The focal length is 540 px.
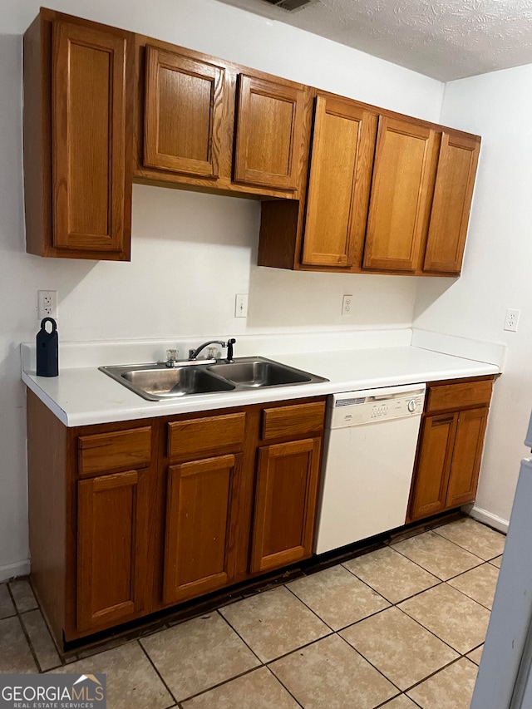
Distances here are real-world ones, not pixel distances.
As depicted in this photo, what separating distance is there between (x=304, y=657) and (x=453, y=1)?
2.70 m

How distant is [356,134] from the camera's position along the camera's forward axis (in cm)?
260

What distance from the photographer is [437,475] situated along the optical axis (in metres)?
3.00

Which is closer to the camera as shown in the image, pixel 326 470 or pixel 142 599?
pixel 142 599

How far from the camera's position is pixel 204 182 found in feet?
7.24

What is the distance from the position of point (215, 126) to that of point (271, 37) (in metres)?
0.75

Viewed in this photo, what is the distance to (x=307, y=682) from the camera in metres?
1.91

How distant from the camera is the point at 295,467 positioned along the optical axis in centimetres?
235

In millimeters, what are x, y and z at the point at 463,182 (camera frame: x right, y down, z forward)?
(1150, -1002, 3121)

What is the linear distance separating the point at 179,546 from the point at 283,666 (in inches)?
22.7

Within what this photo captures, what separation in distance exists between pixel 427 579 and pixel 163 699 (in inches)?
54.6

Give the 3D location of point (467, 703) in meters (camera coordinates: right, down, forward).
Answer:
(0.71, 1.23, 1.89)

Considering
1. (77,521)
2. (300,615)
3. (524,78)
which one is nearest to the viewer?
(77,521)

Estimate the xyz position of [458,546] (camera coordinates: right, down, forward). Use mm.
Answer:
(1056, 1054, 2941)

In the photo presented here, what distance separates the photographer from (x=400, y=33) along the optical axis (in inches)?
103

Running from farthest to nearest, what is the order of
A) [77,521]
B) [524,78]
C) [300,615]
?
[524,78], [300,615], [77,521]

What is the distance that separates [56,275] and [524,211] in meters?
2.48

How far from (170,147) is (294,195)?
0.63 metres

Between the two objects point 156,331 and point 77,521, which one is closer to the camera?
point 77,521

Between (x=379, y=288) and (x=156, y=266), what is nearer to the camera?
(x=156, y=266)

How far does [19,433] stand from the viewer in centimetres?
228

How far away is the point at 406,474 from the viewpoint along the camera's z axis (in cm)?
280

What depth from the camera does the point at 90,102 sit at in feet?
6.19
